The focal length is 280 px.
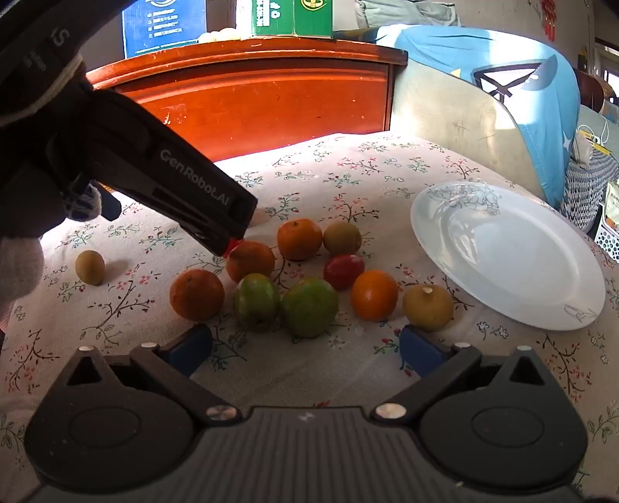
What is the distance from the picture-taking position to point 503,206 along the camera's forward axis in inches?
10.11

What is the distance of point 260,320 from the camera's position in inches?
5.89

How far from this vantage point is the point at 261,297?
151 millimetres

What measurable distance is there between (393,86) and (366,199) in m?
0.33

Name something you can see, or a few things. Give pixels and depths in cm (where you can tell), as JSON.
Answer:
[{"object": "green box", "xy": [293, 15], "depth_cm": 28.0}, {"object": "blue cloth", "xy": [503, 77], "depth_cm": 25.8}, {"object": "floral tablecloth", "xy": [348, 174], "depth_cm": 33.4}, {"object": "empty white plate", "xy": [507, 252], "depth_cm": 20.5}, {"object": "blue box", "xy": [166, 23]}, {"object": "red-brown wooden cabinet", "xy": [252, 101], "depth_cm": 35.5}]

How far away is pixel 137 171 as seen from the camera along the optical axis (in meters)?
0.08

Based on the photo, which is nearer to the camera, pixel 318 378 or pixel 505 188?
pixel 318 378

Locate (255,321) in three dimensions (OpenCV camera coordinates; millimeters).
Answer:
(-26, 33, 149)

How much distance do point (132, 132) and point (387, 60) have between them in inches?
18.22

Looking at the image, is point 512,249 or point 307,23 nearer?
point 512,249

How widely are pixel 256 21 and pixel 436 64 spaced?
281mm

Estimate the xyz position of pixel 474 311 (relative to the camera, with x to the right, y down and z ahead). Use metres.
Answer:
(0.112, 0.034, 0.166)

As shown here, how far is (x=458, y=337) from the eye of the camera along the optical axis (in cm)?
15.2

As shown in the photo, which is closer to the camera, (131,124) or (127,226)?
(131,124)

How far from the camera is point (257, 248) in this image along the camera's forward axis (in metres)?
0.18

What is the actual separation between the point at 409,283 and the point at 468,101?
0.33m

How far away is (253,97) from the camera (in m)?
0.35

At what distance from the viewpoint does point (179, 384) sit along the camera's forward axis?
0.216 feet
